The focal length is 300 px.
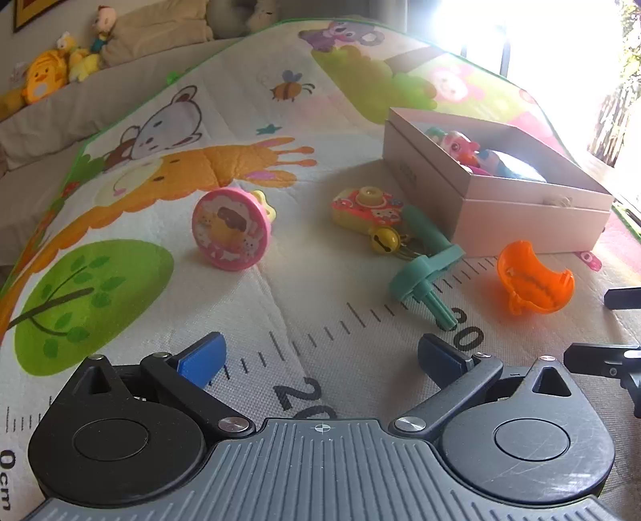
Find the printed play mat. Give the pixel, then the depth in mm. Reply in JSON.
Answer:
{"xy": [280, 280], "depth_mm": 193}

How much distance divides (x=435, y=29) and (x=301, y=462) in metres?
1.297

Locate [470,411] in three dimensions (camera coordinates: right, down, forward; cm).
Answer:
(3.7, 3.6, 6.1)

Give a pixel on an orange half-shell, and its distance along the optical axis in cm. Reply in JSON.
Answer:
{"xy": [531, 282], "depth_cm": 16.6}

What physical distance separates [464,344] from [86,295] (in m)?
0.261

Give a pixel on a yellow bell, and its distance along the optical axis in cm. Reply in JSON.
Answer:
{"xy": [384, 240], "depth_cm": 20.2}

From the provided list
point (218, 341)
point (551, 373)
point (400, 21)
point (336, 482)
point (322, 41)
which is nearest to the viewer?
point (336, 482)

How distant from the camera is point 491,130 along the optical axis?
32.6cm

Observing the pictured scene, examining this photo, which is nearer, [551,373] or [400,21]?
[551,373]

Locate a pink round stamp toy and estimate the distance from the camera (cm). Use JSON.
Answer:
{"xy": [231, 228], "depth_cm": 18.4}

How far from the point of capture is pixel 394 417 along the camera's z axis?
0.125 metres

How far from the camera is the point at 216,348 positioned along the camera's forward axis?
0.405 feet

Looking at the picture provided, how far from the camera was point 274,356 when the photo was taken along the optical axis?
149 mm

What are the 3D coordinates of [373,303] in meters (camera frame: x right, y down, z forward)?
(0.031, 0.023, 0.179)

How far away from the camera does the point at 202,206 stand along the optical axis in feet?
0.594

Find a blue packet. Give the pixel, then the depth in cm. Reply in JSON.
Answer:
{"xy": [517, 170], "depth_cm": 24.7}

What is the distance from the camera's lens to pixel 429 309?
0.164 metres

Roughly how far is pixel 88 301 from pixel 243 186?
7.11 inches

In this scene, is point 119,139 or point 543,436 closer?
point 543,436

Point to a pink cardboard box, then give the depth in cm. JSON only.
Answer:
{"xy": [521, 216], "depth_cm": 18.8}

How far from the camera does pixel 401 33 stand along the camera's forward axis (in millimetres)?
459

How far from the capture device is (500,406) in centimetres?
6.0

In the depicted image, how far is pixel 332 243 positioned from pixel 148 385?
0.535 ft
